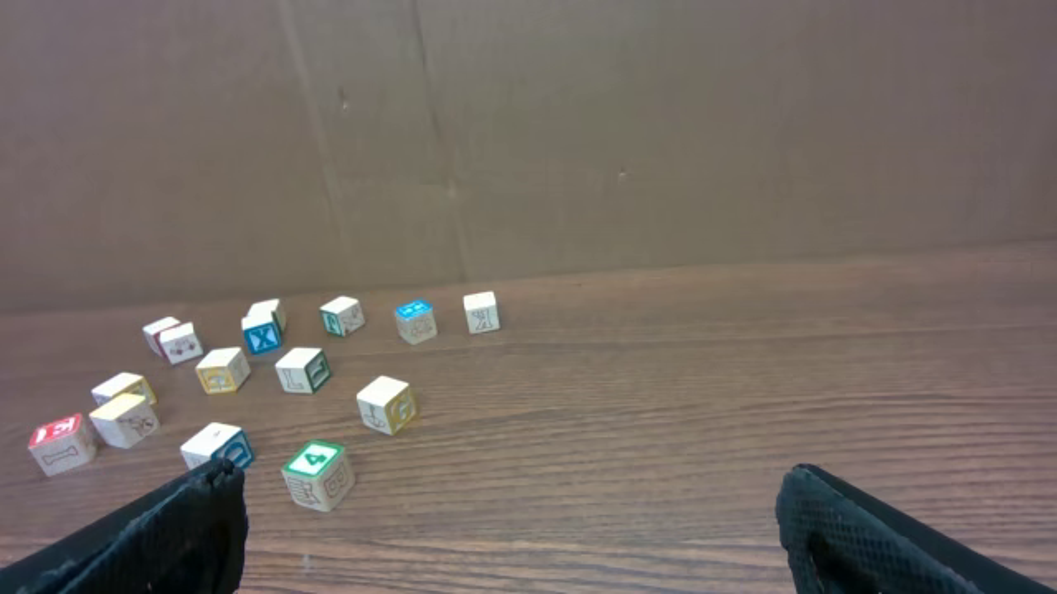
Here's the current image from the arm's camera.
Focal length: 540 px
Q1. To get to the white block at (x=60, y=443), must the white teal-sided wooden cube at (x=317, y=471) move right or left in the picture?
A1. left

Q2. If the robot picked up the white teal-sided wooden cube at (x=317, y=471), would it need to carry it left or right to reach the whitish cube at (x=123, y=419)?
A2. left

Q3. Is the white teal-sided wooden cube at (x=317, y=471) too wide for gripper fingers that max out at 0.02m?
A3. yep

